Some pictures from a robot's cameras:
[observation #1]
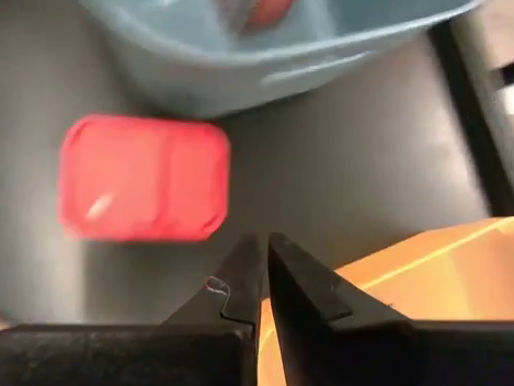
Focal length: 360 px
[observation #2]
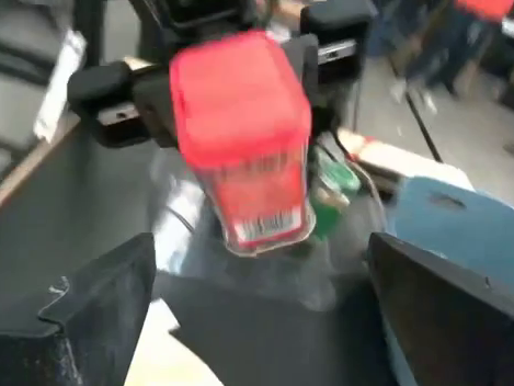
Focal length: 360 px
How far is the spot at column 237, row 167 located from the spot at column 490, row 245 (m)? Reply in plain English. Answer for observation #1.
I'd say 0.177 m.
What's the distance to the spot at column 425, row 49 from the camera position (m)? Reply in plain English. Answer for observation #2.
Its depth is about 3.476 m.
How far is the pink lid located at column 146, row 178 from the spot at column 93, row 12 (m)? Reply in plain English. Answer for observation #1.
Looks like 0.154 m.
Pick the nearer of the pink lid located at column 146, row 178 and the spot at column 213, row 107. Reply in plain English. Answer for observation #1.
Looks like the pink lid located at column 146, row 178.
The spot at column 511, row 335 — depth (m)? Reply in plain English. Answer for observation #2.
0.062 m.
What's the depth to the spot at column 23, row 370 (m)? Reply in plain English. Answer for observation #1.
The depth is 0.032 m.
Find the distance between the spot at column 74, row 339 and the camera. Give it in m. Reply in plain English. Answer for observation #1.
Estimated at 0.032 m.
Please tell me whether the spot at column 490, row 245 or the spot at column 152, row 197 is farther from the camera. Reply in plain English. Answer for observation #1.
The spot at column 490, row 245, it's more distant.
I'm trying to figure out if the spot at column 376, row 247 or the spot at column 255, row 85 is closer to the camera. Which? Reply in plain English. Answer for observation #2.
The spot at column 376, row 247 is nearer.
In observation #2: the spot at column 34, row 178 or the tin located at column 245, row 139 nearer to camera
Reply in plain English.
That's the tin located at column 245, row 139.
